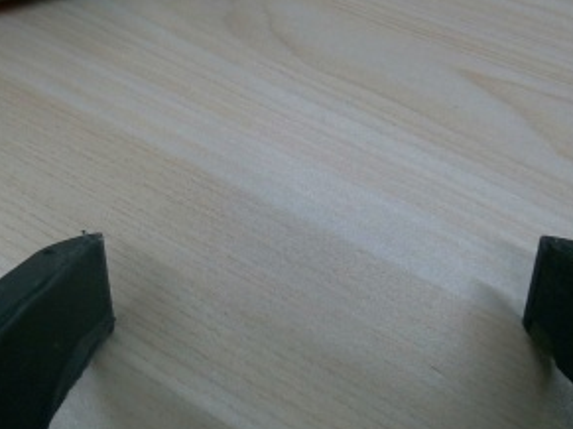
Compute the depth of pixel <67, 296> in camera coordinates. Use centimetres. 7 centimetres.
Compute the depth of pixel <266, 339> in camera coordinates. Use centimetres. 9 centimetres.
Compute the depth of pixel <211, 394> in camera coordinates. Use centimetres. 9 centimetres.
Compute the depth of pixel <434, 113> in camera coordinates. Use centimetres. 13 centimetres.
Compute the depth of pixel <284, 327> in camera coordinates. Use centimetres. 10 centimetres.
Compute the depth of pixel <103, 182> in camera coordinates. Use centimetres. 11 centimetres.
